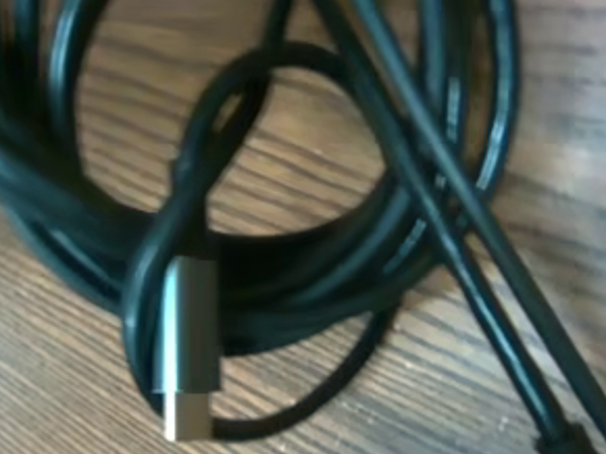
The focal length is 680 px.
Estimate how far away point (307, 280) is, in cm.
12.6
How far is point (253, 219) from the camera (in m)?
0.182
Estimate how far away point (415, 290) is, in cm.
15.8
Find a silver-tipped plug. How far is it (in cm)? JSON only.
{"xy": [188, 325], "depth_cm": 10.5}
